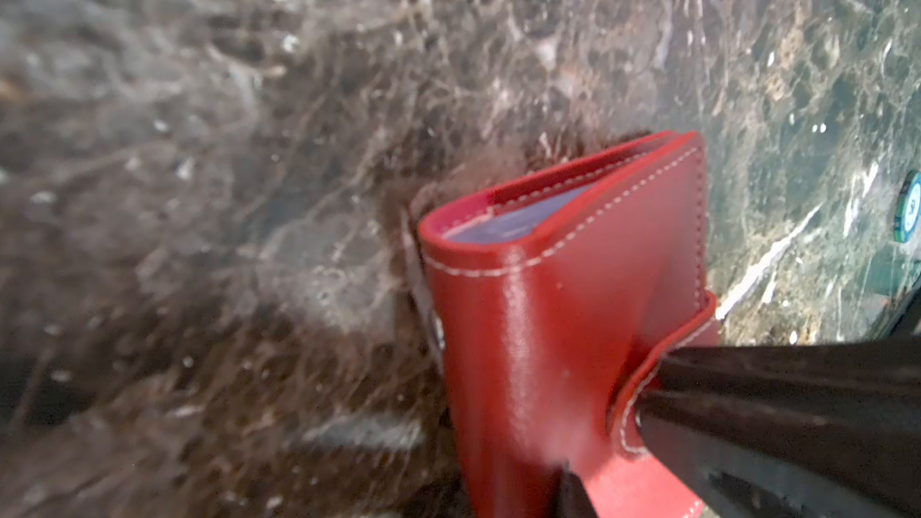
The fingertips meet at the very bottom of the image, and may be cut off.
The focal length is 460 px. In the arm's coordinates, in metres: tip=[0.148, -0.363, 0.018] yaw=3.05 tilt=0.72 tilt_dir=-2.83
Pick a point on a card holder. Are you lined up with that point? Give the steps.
Card holder: pixel (552, 301)
Spot straight below the gripper: (508, 502)
Offset right in the image ≈ -0.002 m
Offset up in the image ≈ 0.045 m
Image right, in the arm's axes = (cos(yaw), sin(yaw)) = (cos(3.05), sin(3.05)) = (-0.996, 0.091)
Image up, in the arm's axes = (-sin(yaw), cos(yaw)) = (-0.091, -0.996)
Move = offset right · image right + offset up · image up = -0.002 · (-0.996, 0.091) + 0.045 · (-0.091, -0.996) = (-0.002, -0.045) m
Goal = tip + move = (0.148, -0.363) + (-0.002, -0.045) = (0.146, -0.408) m
Length of the move = √((-0.002)² + (-0.045)²) = 0.045 m
Lined up (within 0.02 m)? 0.045 ≥ 0.02, so no
